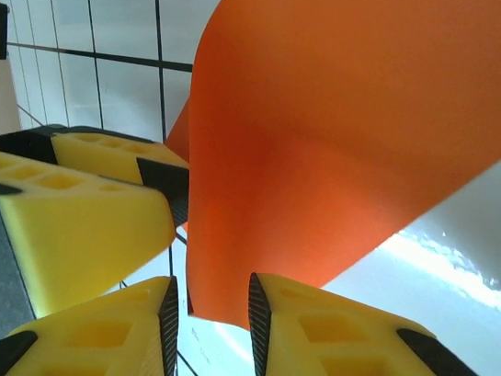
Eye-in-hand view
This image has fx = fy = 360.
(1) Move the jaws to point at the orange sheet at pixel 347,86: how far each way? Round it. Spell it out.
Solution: Right by four centimetres, up by four centimetres.
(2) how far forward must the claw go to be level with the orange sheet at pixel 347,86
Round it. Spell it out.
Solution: Four centimetres.
